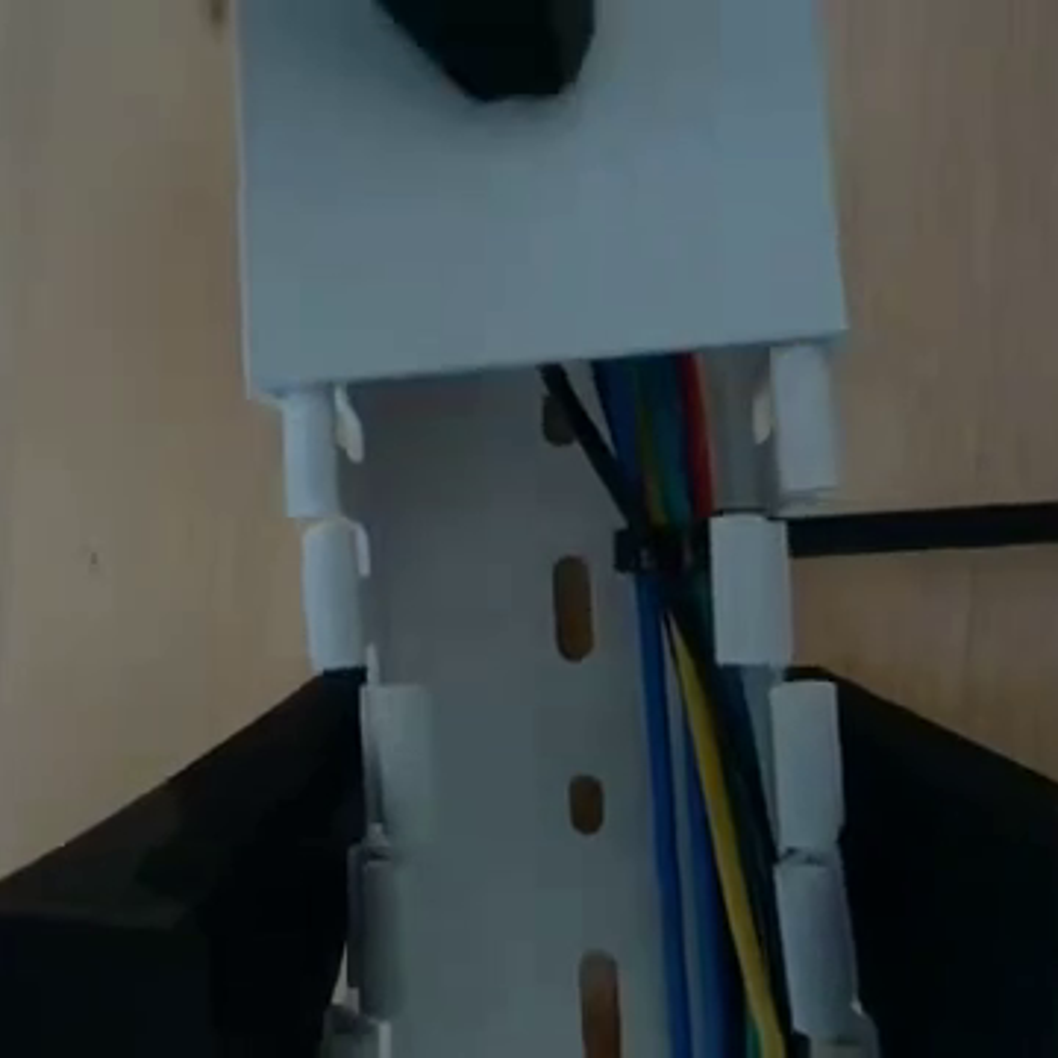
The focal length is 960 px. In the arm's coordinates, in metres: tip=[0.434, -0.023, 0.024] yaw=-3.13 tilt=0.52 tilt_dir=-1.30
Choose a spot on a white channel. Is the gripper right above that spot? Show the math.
White channel: pixel (477, 648)
Where the gripper would land: (588, 703)
Offset right in the picture ~ -0.014 m
Offset up in the picture ~ 0.007 m
Picture right, in the arm's axes = (cos(yaw), sin(yaw)) = (cos(-3.13), sin(-3.13)) = (-1.000, -0.012)
Picture up, in the arm's axes = (-sin(yaw), cos(yaw)) = (0.012, -1.000)
Move = offset right * picture right + offset up * picture up = -0.014 * (-1.000, -0.012) + 0.007 * (0.012, -1.000) = (0.014, -0.007) m
New position = tip + move = (0.434, -0.023) + (0.014, -0.007) = (0.448, -0.030) m
Distance to move = sqrt(0.014**2 + (-0.007)**2) = 0.016 m
Lined up (within 0.02 m)? 0.016 < 0.02, so yes
